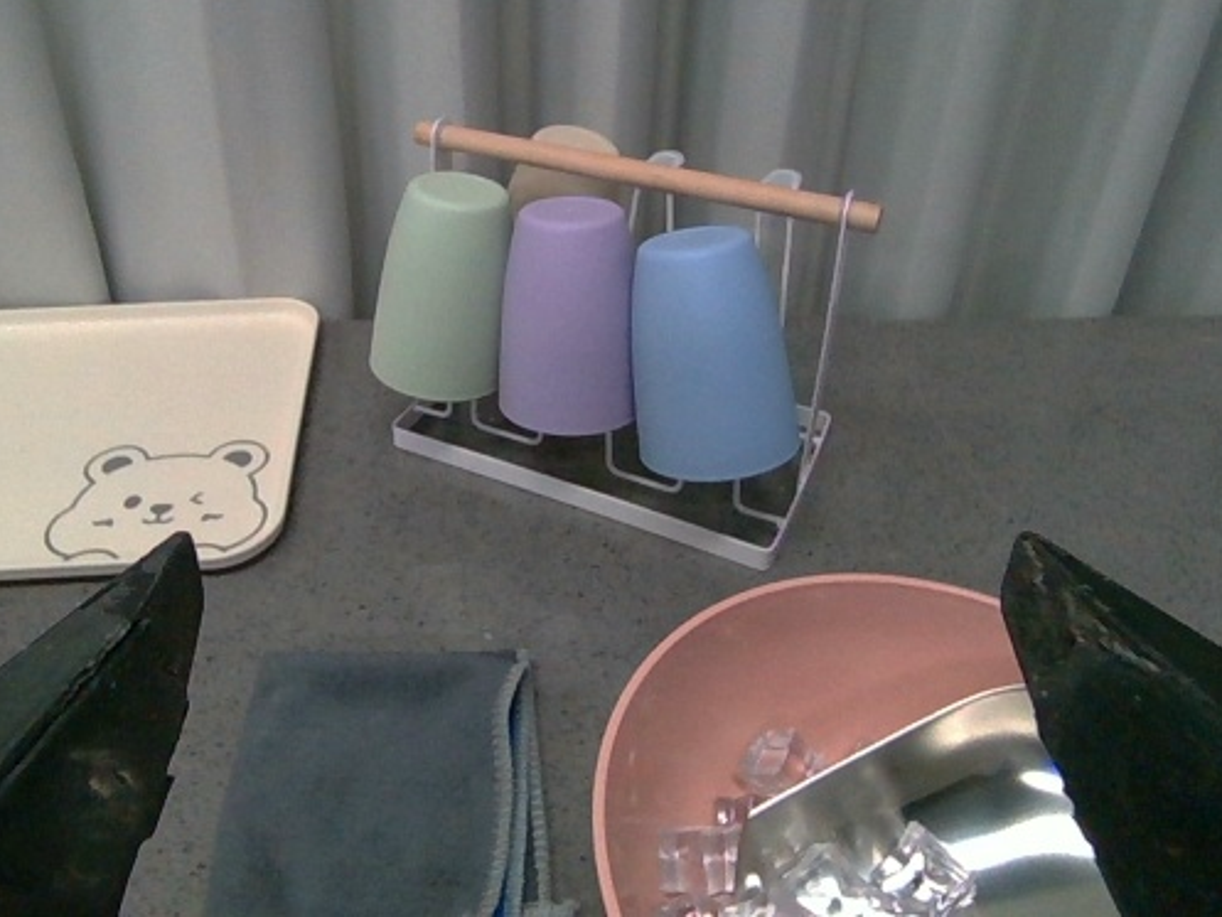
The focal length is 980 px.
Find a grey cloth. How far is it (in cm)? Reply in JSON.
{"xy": [384, 792], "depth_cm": 38.3}
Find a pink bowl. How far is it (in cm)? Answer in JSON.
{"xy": [849, 657], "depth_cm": 36.2}
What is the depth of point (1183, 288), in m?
0.734
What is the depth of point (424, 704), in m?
0.413
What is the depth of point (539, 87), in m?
0.694
